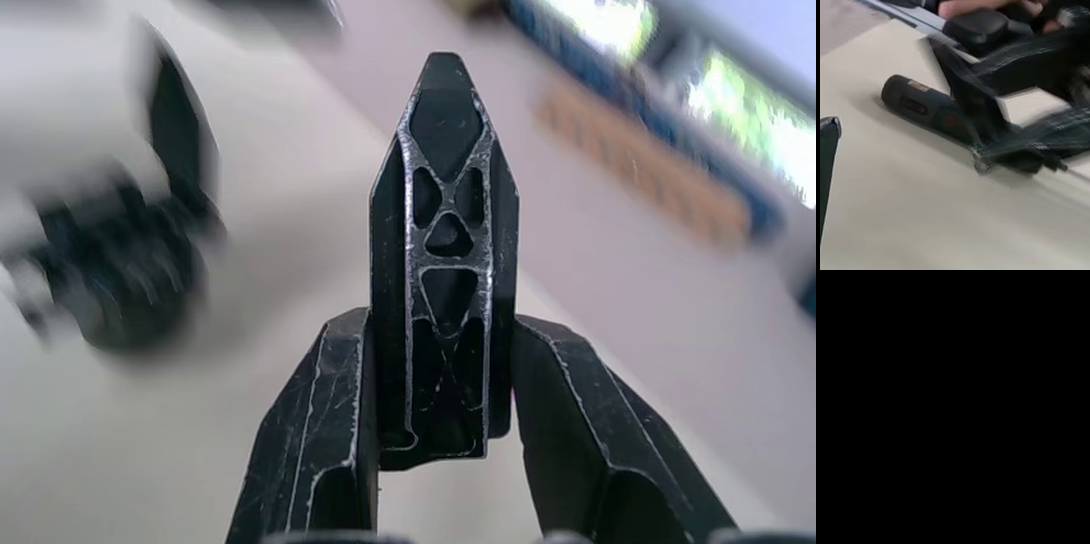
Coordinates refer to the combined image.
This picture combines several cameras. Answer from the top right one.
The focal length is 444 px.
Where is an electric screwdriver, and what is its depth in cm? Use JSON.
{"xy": [928, 107], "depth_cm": 41.4}
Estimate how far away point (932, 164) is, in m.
0.39
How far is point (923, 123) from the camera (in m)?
0.42
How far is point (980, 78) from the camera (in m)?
0.17
